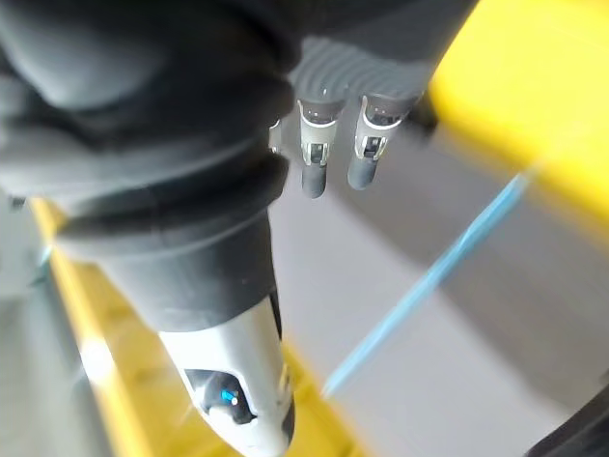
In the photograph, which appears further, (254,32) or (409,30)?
(409,30)

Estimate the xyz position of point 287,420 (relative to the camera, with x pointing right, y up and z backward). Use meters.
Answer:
(-0.008, -0.083, -0.123)

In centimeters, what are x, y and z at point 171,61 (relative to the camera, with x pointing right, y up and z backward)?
(-1.9, 2.3, -4.1)

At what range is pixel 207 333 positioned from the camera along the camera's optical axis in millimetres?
91

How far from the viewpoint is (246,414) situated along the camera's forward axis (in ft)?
0.360

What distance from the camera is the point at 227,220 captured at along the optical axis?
0.062m

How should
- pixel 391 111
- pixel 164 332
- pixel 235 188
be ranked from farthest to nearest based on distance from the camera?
pixel 391 111
pixel 164 332
pixel 235 188

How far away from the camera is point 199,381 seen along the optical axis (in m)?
0.099

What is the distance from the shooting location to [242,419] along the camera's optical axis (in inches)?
4.31

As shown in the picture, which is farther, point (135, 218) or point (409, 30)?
point (409, 30)

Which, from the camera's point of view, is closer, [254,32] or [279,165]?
[254,32]

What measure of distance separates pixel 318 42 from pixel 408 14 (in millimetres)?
23

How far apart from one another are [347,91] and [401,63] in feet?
0.065

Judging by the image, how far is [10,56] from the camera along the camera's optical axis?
37 mm

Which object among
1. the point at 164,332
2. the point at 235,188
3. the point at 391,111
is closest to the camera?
the point at 235,188

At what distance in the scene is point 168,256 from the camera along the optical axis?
0.209 feet

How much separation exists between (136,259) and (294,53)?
5.1 centimetres

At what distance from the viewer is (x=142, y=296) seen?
7.2 centimetres

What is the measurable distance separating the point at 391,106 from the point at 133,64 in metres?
0.102

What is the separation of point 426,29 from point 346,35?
2.1 cm

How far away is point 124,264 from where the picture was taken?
61 millimetres

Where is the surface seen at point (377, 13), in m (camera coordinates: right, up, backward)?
(0.017, 0.052, -0.073)

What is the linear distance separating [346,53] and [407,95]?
0.036 m
